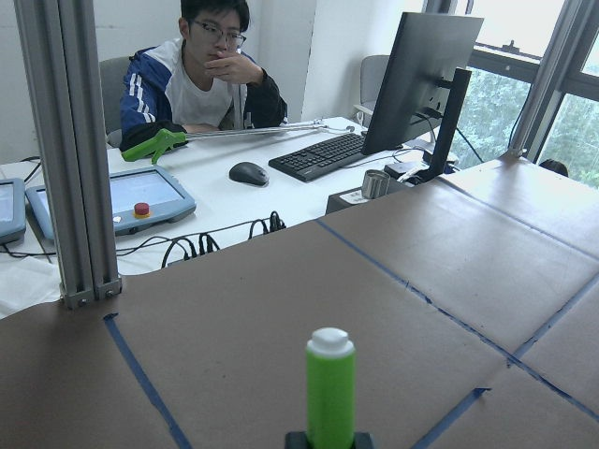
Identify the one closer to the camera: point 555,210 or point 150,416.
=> point 150,416
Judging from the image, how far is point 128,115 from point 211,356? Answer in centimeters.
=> 89.5 centimeters
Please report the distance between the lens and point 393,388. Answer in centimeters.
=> 50.4 centimeters
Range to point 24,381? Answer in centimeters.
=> 44.9 centimeters
